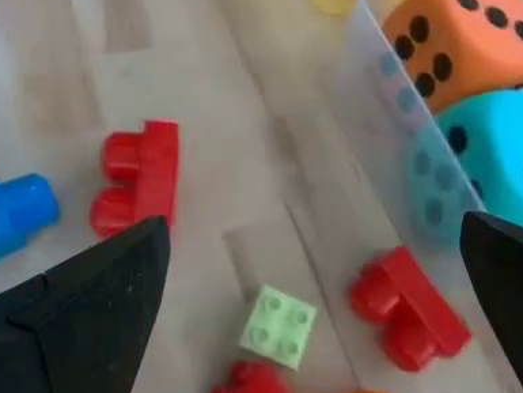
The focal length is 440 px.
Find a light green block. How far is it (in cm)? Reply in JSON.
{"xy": [276, 333], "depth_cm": 22.1}
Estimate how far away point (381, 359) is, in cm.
25.3
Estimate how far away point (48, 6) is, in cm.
27.2
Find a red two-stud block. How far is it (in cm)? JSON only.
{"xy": [397, 301], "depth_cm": 24.3}
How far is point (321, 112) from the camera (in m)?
0.307
